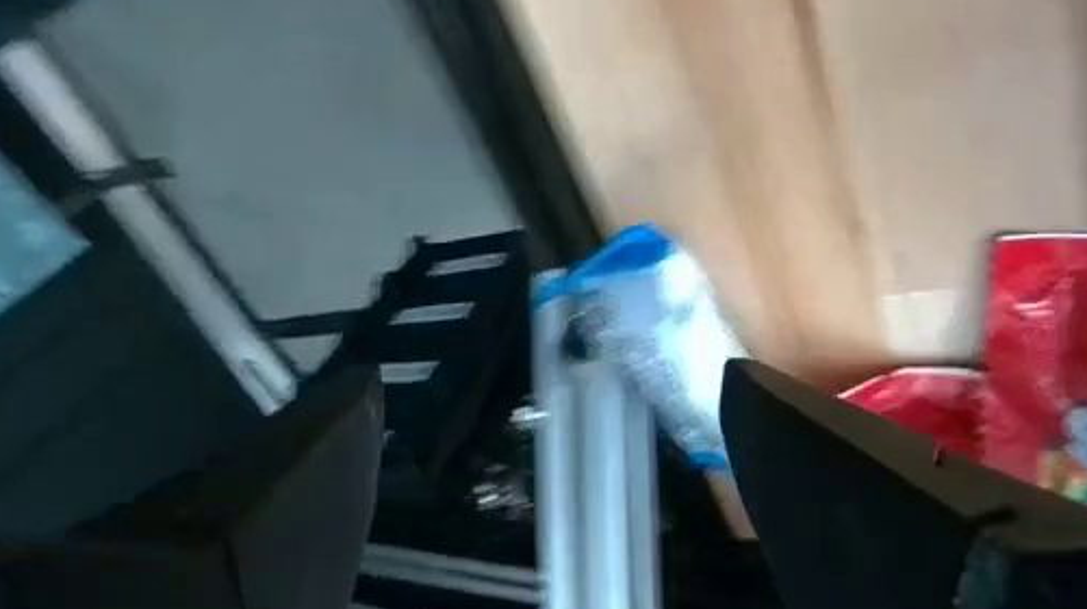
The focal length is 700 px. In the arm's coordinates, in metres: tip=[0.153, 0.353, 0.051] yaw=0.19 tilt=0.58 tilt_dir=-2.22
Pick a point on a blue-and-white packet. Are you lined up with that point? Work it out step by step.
Blue-and-white packet: pixel (658, 347)
Spot straight below the gripper: (653, 216)
Error right in the image ≈ 0.008 m
Error up in the image ≈ -0.028 m
Image right, in the arm's axes = (cos(yaw), sin(yaw)) = (cos(0.19), sin(0.19)) = (0.982, 0.189)
Image up, in the arm's axes = (-sin(yaw), cos(yaw)) = (-0.189, 0.982)
Move = error right · image right + error up · image up = 0.008 · (0.982, 0.189) + (-0.028) · (-0.189, 0.982) = (0.013, -0.026) m
Goal = tip + move = (0.153, 0.353) + (0.013, -0.026) = (0.166, 0.327) m
Length of the move = √(0.013² + (-0.026)²) = 0.029 m
Lined up (within 0.02 m)? 0.029 ≥ 0.02, so no
